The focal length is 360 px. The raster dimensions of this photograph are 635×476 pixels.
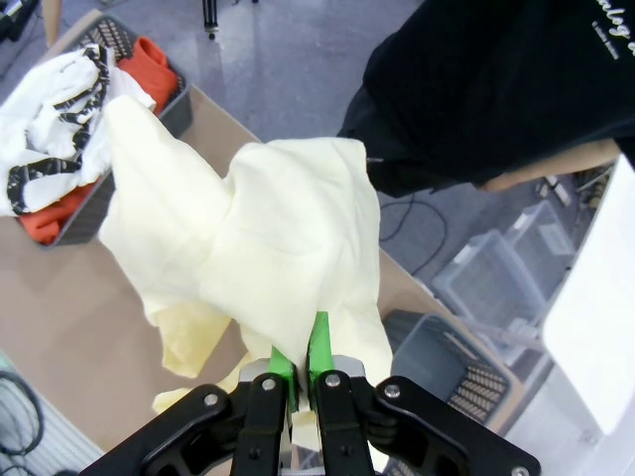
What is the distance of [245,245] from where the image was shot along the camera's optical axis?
130 mm

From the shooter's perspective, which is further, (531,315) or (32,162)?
(531,315)

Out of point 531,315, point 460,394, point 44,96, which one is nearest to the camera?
point 44,96

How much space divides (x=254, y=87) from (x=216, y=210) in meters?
1.466

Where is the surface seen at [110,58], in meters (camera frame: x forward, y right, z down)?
(0.392, -0.285, -0.261)

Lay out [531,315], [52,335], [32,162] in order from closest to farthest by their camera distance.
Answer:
[32,162] → [52,335] → [531,315]

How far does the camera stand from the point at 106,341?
0.499 meters

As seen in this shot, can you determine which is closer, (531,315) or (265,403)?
(265,403)

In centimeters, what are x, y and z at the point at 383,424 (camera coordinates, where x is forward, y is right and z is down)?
(9.4, 1.9, 5.1)

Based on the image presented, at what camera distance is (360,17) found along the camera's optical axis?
153.3cm

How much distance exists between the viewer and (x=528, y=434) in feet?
4.801

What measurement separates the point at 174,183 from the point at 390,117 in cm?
64.9

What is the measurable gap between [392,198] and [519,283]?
2.502ft

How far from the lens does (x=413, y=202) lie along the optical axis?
1545mm

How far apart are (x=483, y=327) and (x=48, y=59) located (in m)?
1.796

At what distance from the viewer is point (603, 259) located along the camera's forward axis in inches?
27.75

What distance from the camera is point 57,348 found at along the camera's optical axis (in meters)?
0.480

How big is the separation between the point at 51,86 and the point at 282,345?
0.499m

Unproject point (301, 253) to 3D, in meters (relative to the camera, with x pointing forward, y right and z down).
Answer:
(0.133, -0.006, 0.002)

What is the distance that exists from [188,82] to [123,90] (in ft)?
0.318

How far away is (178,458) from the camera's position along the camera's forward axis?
8.2cm

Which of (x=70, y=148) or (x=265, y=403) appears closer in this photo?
(x=265, y=403)

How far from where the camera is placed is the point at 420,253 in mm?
1546
